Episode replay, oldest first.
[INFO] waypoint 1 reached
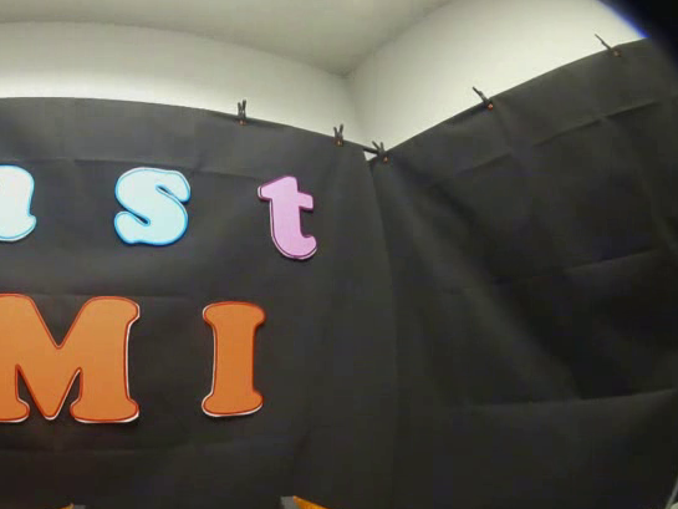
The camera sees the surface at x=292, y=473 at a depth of 95 cm.
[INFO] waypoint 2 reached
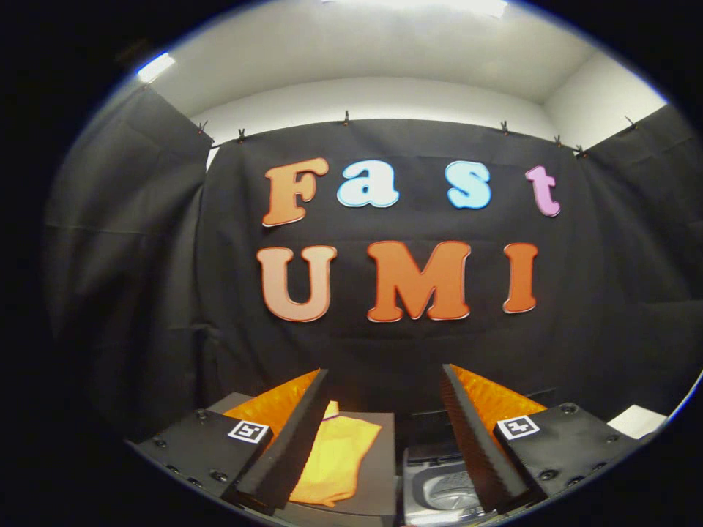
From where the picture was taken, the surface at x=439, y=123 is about 91 cm away.
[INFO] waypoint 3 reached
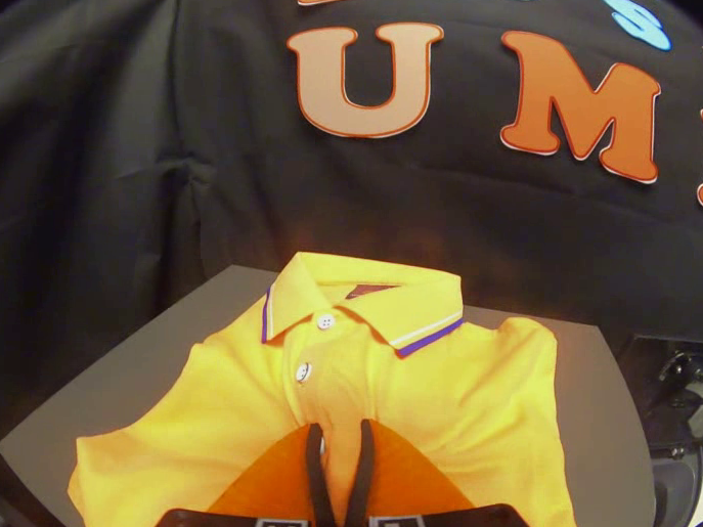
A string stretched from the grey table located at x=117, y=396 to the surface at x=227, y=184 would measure 62 cm.
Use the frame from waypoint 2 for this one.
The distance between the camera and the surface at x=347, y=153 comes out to 92 cm.
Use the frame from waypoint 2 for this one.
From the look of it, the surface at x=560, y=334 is 71 cm from the camera.
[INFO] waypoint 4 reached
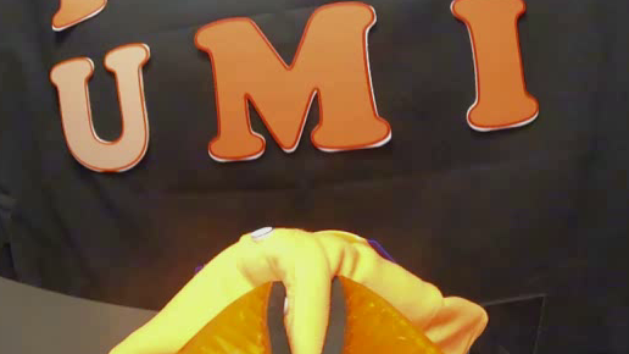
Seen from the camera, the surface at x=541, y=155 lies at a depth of 74 cm.
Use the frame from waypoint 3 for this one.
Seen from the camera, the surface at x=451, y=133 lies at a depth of 57 cm.
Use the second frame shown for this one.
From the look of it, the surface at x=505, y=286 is 77 cm from the camera.
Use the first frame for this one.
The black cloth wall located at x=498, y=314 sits 118 cm from the camera.
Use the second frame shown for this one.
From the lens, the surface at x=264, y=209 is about 90 cm away.
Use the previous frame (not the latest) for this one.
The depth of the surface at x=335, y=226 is 73 cm.
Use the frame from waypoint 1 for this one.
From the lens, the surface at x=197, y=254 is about 99 cm away.
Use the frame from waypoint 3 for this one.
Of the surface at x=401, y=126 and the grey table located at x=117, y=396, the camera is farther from the surface at x=401, y=126.
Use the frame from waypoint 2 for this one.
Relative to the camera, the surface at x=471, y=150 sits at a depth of 87 cm.
